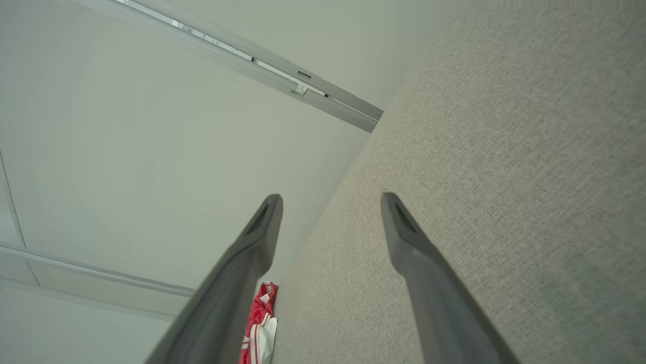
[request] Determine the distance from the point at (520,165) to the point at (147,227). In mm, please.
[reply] 1080 millimeters.
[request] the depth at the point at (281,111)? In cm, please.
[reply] 70 centimeters.
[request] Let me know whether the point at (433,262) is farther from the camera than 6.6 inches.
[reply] No.
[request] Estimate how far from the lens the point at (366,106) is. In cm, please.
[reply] 71 centimeters.
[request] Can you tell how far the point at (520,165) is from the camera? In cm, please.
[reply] 17 centimeters.
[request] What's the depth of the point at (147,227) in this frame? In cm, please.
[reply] 90 centimeters.
